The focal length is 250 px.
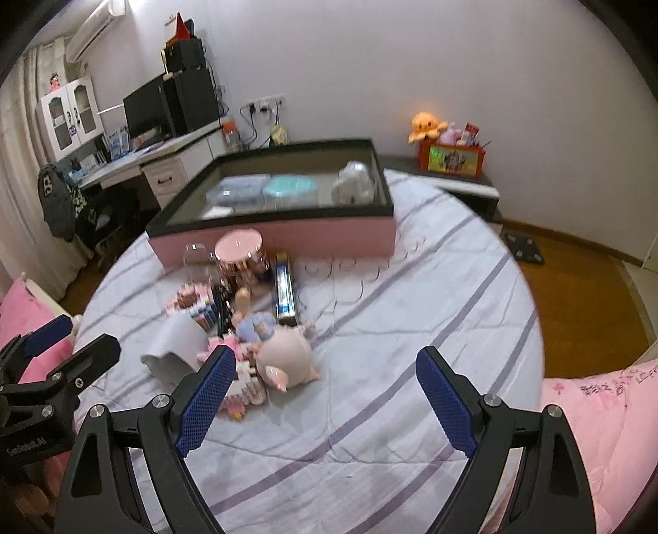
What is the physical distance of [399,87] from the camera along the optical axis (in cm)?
96.9

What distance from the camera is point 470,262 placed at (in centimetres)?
22.7

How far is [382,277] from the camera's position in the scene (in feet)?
0.75

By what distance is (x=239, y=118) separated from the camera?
1.24 metres

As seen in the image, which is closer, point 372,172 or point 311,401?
point 311,401

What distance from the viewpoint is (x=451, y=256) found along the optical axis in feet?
0.77

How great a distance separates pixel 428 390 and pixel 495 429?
1.64 inches

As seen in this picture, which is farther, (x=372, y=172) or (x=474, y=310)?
(x=372, y=172)

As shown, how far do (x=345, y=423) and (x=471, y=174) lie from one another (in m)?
1.28

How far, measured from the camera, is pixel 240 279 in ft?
0.70

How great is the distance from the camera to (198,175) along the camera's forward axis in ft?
1.13

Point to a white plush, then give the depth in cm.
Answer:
[356,183], 27.2 cm

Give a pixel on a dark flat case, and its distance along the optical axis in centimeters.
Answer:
(285, 292), 20.8 centimeters

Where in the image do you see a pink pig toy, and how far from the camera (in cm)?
(288, 357), 15.1 cm

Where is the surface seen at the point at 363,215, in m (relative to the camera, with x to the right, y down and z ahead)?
(0.035, -0.058, 0.216)

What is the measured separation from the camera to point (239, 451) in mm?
133

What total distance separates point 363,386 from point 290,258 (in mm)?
144

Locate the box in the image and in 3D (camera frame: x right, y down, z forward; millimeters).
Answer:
[280, 242], at (-42, -37, 242)

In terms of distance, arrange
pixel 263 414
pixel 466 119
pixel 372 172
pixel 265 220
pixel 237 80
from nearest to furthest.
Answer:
pixel 263 414
pixel 265 220
pixel 372 172
pixel 466 119
pixel 237 80

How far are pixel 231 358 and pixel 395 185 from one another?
0.33m

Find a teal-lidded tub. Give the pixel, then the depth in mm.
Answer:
(290, 187), 292 mm

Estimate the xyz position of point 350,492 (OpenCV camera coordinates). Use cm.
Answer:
(1.5, 12.4, 11.0)
